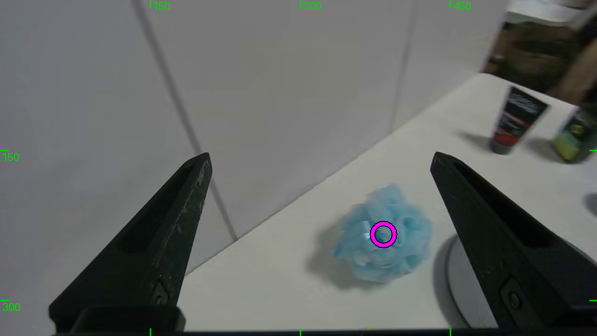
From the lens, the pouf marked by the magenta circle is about 39.1 centimeters away.
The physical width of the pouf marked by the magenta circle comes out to 12.7 centimeters.
